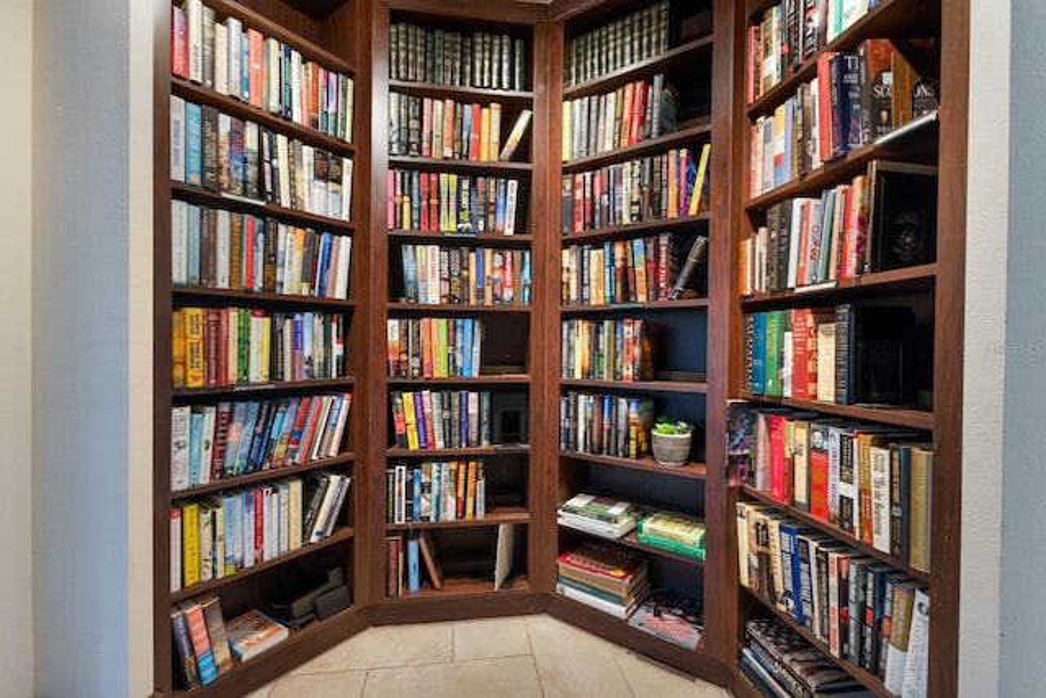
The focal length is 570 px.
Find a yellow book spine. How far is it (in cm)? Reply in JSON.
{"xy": [193, 347], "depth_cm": 167.3}
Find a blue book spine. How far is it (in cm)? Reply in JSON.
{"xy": [193, 144], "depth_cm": 167.1}
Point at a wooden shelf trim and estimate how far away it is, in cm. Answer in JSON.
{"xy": [853, 285], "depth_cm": 140.2}
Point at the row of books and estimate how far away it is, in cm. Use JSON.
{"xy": [255, 162], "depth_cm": 185.2}
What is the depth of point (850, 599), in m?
1.41
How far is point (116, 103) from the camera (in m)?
1.50
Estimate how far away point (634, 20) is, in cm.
209.0
